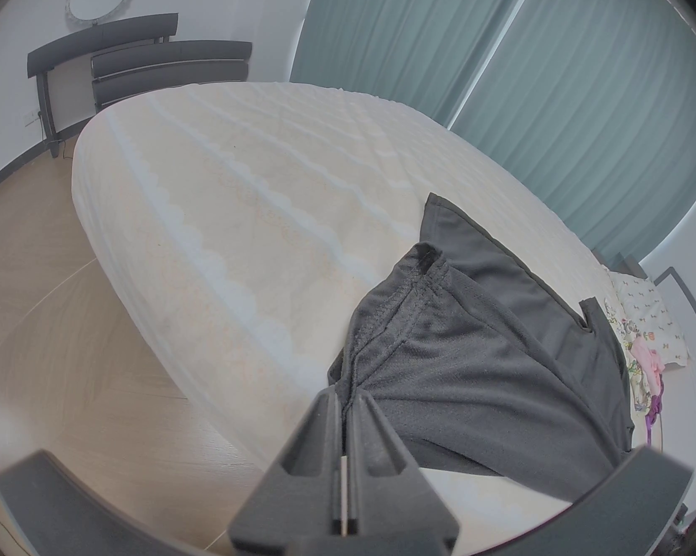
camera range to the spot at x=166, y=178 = 14.2 centimeters.
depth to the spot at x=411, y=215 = 22.7 centimeters.
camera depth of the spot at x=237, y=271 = 12.1 centimeters.
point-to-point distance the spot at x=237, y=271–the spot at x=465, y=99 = 175.9 centimeters.
